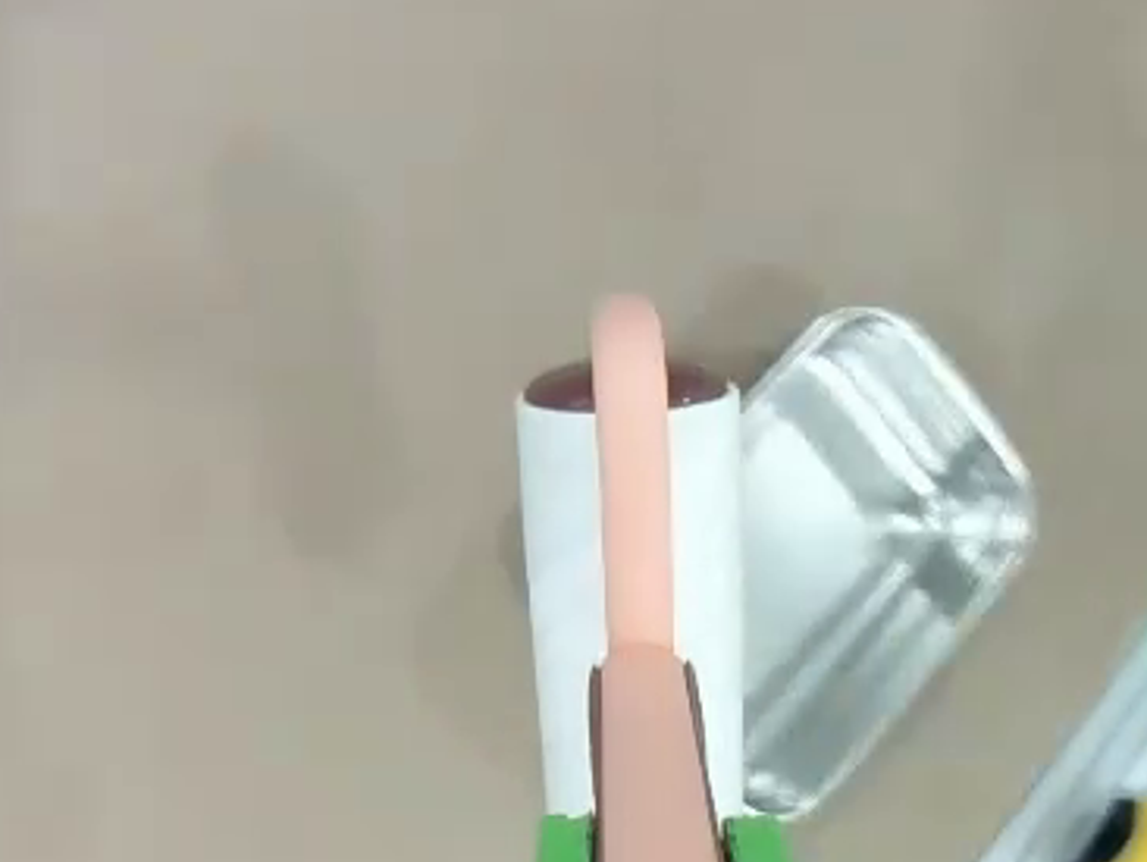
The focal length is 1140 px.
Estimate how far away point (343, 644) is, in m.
0.409
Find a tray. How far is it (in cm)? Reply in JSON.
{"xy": [888, 487], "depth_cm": 49.0}
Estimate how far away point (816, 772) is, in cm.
42.6
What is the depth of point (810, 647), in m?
0.479
